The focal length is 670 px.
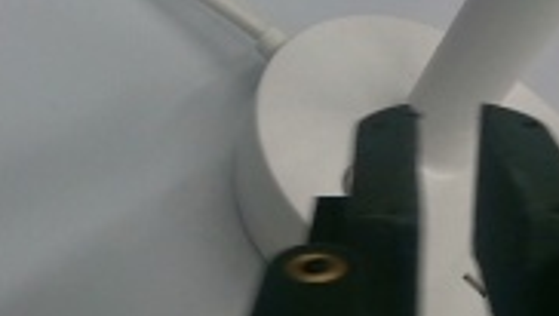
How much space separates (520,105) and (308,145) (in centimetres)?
7.7

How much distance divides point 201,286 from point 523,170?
11.5cm

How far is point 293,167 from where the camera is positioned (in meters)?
0.173

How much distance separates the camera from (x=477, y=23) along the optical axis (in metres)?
0.149

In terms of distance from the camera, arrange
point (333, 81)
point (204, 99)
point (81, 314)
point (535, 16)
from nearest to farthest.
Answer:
1. point (535, 16)
2. point (81, 314)
3. point (333, 81)
4. point (204, 99)

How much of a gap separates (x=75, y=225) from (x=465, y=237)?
0.102m

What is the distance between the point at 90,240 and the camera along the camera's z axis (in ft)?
0.599

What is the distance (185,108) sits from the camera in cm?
21.4

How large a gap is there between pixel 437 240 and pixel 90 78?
116 mm

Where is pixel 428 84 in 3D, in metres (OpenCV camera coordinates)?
(0.039, -0.019, 0.170)

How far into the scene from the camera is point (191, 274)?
0.600 feet

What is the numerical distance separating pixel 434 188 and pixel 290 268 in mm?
115

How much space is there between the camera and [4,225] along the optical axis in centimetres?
18.0

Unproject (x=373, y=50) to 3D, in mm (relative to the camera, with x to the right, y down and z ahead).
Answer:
(30, -34, 206)

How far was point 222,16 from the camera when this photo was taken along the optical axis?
24.1cm

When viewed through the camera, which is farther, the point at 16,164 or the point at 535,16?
the point at 16,164

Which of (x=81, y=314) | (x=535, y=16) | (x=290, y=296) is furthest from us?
(x=81, y=314)

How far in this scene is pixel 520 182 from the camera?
8.2cm

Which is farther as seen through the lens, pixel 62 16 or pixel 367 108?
pixel 62 16

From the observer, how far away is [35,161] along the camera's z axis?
19.2cm

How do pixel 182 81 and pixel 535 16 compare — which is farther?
pixel 182 81

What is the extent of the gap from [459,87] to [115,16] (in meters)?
0.123

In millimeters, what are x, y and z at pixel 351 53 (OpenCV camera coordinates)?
(22, -32, 203)
